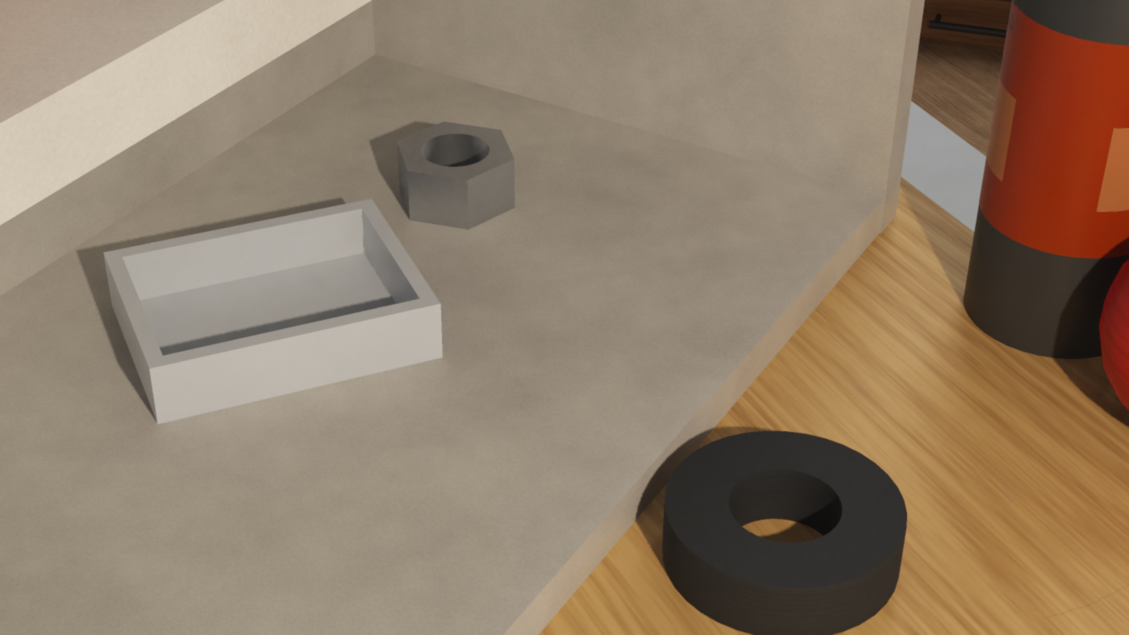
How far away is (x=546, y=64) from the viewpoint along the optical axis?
70.1cm

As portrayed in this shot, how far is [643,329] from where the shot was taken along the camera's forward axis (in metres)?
0.579

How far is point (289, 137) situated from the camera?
0.685 m

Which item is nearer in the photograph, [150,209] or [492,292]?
[492,292]

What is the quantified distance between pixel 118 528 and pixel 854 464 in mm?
210

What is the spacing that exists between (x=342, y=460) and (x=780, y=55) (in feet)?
0.765

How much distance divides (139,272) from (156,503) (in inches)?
4.06

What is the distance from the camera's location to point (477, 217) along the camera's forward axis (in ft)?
2.066

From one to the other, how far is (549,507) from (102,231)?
0.711ft

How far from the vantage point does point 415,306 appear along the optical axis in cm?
55.2

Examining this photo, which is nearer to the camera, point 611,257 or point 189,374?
point 189,374

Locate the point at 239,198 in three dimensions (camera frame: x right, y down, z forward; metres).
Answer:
(-0.118, -0.043, 0.646)

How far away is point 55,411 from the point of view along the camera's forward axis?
1.772 feet

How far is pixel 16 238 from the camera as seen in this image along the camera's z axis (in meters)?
0.591

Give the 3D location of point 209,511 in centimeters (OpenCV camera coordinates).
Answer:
(-10.1, 5.5, 50.3)

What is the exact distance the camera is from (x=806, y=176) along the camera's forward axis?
664mm

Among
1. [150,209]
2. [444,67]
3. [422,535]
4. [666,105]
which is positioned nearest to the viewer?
[422,535]
